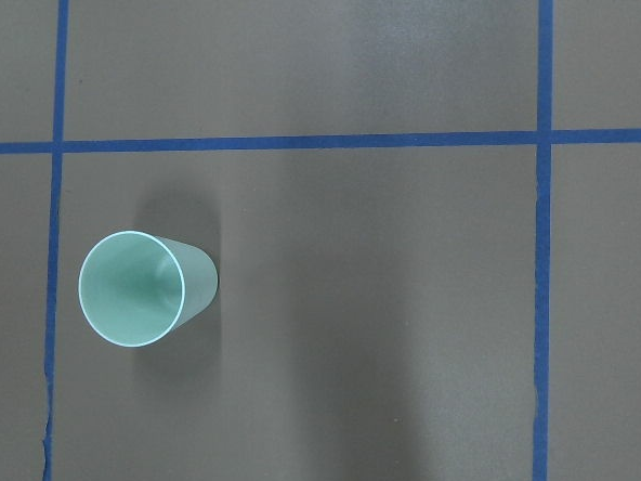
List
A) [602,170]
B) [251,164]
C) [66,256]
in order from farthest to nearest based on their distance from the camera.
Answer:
[66,256]
[251,164]
[602,170]

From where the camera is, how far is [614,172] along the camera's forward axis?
0.357 m

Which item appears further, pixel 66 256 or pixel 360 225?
pixel 66 256

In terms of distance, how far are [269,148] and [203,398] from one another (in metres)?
0.211

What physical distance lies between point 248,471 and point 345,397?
0.335ft

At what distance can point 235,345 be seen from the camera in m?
0.409

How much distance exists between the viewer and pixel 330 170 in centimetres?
39.6

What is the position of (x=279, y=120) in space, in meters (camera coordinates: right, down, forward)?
(-0.033, -0.097, 0.403)

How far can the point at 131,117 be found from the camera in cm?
42.8

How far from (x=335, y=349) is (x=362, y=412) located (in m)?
0.052

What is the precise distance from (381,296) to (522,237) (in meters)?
0.113

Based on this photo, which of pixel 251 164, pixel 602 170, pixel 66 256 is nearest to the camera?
pixel 602 170

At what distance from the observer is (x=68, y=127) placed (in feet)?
1.440

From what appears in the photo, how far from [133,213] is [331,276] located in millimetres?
179

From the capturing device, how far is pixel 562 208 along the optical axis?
14.31 inches

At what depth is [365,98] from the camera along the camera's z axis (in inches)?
15.38

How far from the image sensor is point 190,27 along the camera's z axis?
0.418m

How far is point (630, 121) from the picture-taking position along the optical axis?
1.165 ft

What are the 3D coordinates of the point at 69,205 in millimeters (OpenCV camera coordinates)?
(-219, -31, 438)

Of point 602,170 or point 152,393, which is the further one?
point 152,393

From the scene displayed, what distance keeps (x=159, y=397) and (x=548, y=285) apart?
0.322 metres

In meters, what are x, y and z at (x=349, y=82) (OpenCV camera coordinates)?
(0.023, -0.125, 0.393)

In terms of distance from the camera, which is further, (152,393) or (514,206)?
(152,393)
